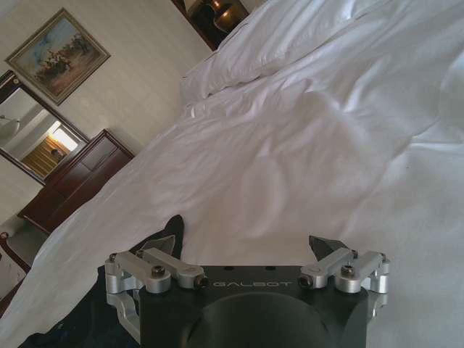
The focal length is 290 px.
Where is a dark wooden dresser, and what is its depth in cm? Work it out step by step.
Pixel: (80, 177)
Edge pixels: (32, 223), (117, 140)
Size in the image = √((117 − 32)² + (223 − 140)²) = 119 px
Physical size ≈ 112.5 cm
Distance = focal length × physical size ÷ size in the image = 290 × 112.5 ÷ 119 = 274.2 cm
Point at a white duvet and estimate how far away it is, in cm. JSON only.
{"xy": [320, 127], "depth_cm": 31.1}
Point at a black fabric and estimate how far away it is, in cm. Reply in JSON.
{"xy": [90, 325], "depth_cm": 39.8}
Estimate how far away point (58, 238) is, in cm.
122.6
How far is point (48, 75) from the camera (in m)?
2.925
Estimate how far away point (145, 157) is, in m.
1.118
